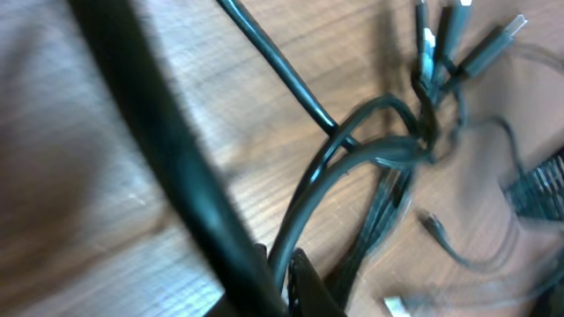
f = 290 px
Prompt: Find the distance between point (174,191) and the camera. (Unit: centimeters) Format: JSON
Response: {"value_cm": 10.6}

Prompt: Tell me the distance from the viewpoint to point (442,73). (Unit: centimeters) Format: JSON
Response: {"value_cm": 20.1}

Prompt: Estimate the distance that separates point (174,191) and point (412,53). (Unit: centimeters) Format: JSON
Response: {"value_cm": 17.0}

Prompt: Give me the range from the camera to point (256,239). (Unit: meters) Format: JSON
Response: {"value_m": 0.130}

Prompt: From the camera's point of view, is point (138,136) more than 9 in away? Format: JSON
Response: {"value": false}

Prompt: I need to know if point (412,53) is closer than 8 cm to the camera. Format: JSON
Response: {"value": false}

